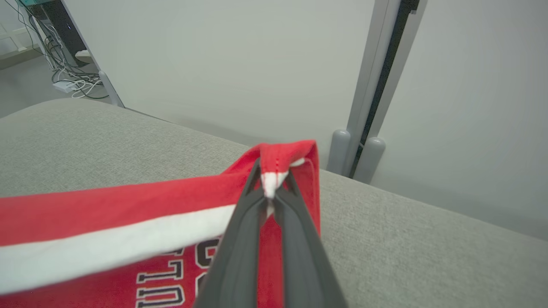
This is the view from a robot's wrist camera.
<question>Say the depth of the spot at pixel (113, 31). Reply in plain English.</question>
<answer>I'd say 0.603m.</answer>
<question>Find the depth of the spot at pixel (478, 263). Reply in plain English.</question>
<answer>The depth is 0.164m.</answer>
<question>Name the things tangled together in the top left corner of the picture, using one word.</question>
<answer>Cables</answer>
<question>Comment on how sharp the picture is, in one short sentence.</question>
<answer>The image is a little soft, with the gripper in the foreground blurred.</answer>
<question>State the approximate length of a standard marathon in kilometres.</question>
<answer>About 42 kilometres</answer>
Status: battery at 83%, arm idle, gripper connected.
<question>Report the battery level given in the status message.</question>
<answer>83%</answer>
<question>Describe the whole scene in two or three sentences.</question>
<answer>A dark gripper is holding up part of a red fabric item with a white stripe and white-outlined lettering, which lies on a speckled grey surface. Behind it are plain pale panels with metal uprights between them. Some tangled cables are visible in the background at the top left.</answer>
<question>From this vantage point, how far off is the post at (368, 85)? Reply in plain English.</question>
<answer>0.386m from the camera.</answer>
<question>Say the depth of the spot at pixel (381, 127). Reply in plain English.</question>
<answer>I'd estimate 0.421m.</answer>
